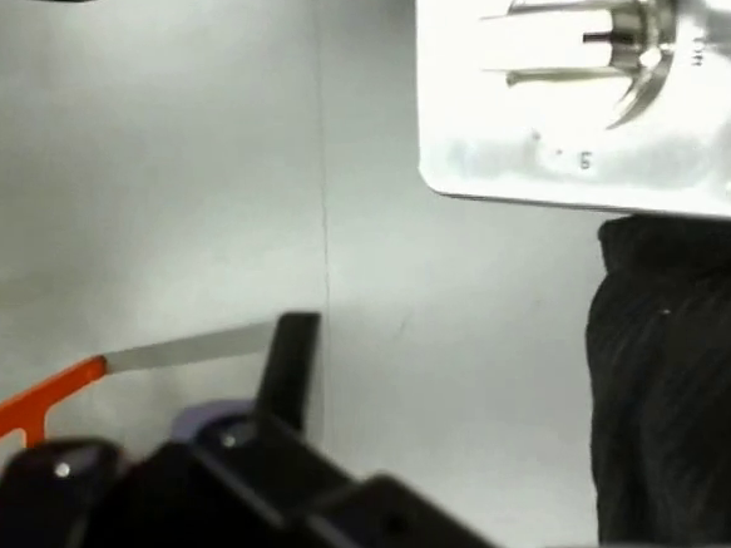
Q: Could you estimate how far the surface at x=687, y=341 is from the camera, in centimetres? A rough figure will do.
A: Estimated at 29cm.
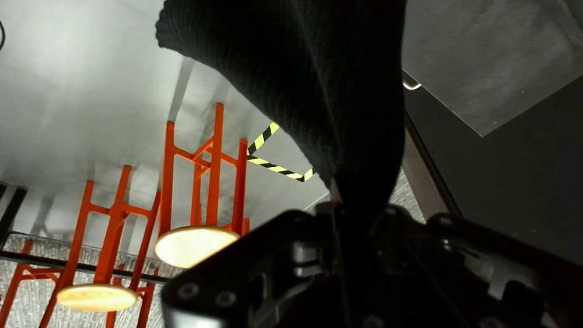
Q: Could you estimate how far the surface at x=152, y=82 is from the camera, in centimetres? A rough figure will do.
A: Estimated at 152cm.
